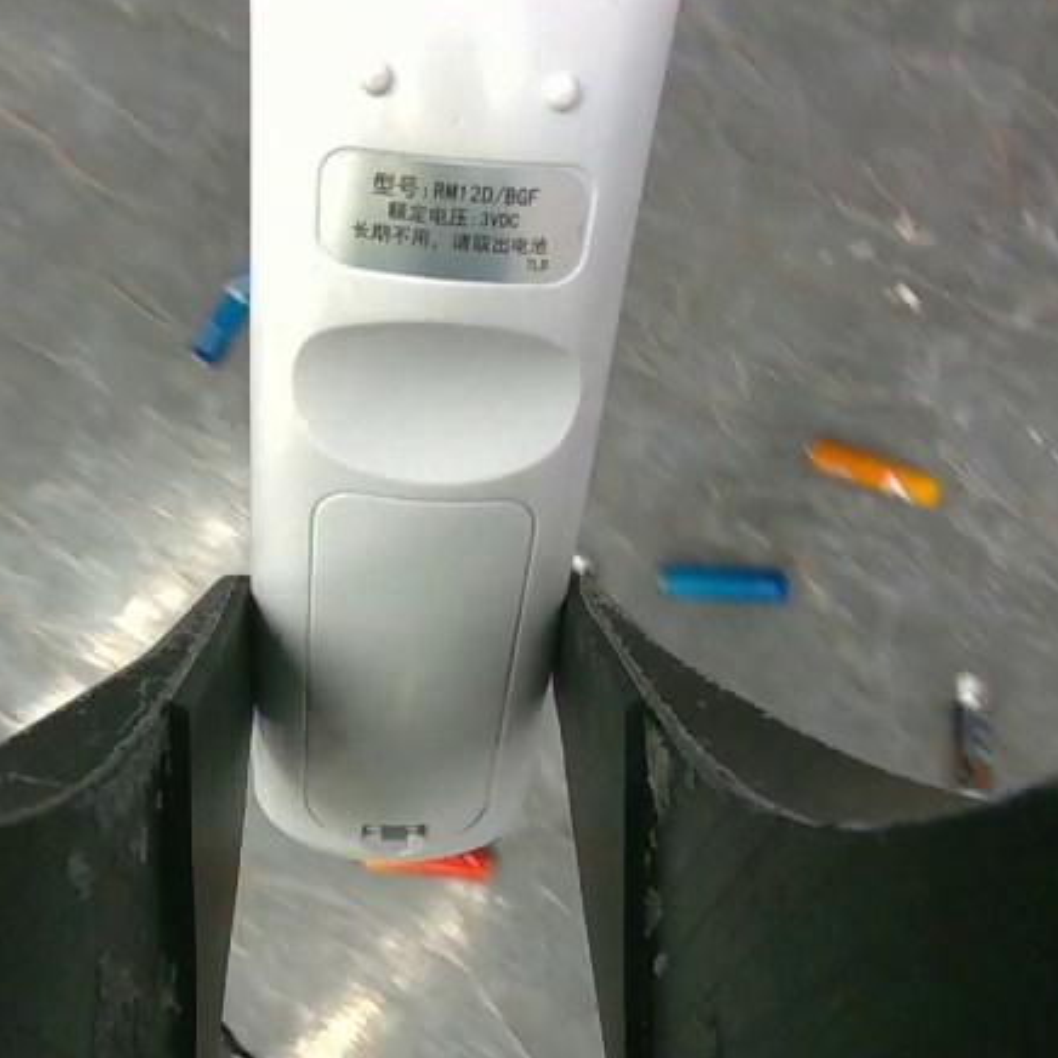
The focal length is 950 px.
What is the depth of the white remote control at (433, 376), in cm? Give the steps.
Actual span: about 4.2 cm
Endpoints: (253, 376), (607, 376)
Span in pixels = 607 - 253 = 354 px
Depth = focal length * actual span / span in pixels = 950 * 4.2 / 354 = 11.3 cm
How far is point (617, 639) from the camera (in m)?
0.113
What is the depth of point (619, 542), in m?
0.334
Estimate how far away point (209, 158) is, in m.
0.364
